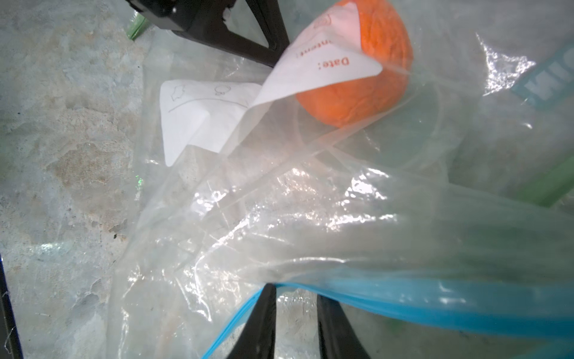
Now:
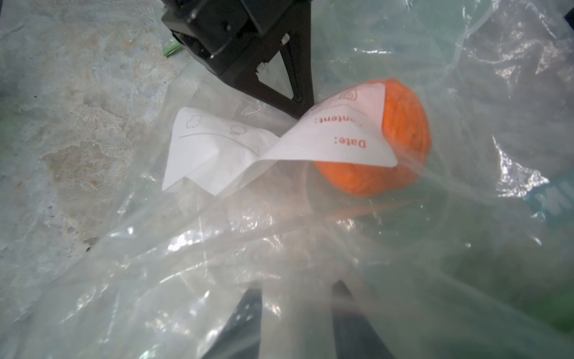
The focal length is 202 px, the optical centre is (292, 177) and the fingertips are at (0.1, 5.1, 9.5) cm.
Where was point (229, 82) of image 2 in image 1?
[198, 37]
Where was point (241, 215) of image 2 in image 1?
[245, 173]
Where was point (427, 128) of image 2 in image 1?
[406, 35]
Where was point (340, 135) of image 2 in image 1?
[323, 60]
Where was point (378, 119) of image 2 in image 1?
[356, 38]
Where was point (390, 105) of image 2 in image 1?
[365, 20]
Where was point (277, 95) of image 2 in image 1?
[252, 44]
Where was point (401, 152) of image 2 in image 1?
[384, 61]
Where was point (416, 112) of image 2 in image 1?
[392, 21]
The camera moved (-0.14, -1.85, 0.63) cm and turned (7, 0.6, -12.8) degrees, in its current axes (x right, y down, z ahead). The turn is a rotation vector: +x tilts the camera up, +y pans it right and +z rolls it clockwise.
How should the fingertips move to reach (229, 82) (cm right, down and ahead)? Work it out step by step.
Same point in image 1: (198, 37)
Lens distortion: small
Without the rotation = (198, 37) rotated by (-7, -0.6, 12.8) degrees = (231, 54)
Parallax in y = 54 − 82 = -28 px
Pixels from centre = 54 − 177 = -123 px
Depth = (focal length × move down − pixels from centre × move ahead) / parallax = (202 × (-1.85) − (-123) × 0.63) / (-28) = (-373.7 − (-77.49)) / (-28) = -296.21 / (-28) = 10.6 cm
Right of the camera ≈ -3.3 cm
Down from the camera ≈ -4.7 cm
Offset = (right, down, depth) − fingertips = (-3.3, -4.7, 10.6) − (0.1, 5.1, 9.5) = (-3.4, -9.8, 1.1) cm
Between the fingers? no
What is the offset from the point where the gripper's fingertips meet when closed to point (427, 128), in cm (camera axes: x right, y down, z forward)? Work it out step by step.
Same point in image 1: (406, 35)
Lens distortion: small, but non-square pixels can throw off triangulation
Depth ≈ 10.5 cm
Right of the camera ≈ 7.0 cm
Down from the camera ≈ -2.3 cm
Offset = (right, down, depth) − fingertips = (7.0, -2.3, 10.5) − (0.1, 5.1, 9.5) = (6.9, -7.4, 1.0) cm
Between the fingers? no
